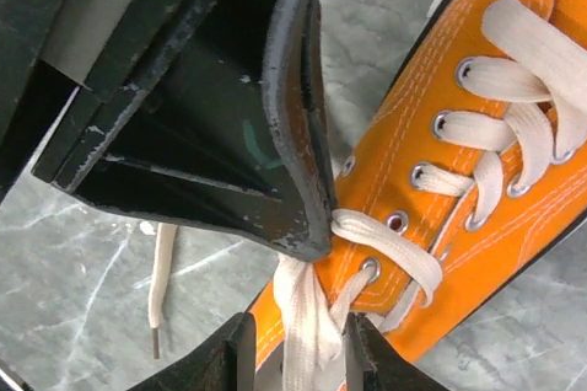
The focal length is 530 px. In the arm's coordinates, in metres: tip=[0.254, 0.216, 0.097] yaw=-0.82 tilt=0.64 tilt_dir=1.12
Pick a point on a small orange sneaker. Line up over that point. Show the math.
Small orange sneaker: pixel (565, 63)
Where the gripper would land: (325, 295)
Offset right in the picture ≈ 0.065 m
Offset up in the picture ≈ 0.071 m
Picture right, in the arm's axes = (cos(yaw), sin(yaw)) = (cos(-0.82), sin(-0.82)) = (0.682, -0.731)
Picture up, in the arm's axes = (-sin(yaw), cos(yaw)) = (0.731, 0.682)
Move = offset right × picture right + offset up × picture up = 0.065 × (0.682, -0.731) + 0.071 × (0.731, 0.682) = (0.096, 0.001) m
New position = tip + move = (0.254, 0.216) + (0.096, 0.001) = (0.350, 0.217) m
Length of the move = √(0.096² + 0.001²) = 0.096 m
Lined up before moving (within 0.02 m)? 0.096 ≥ 0.02, so no
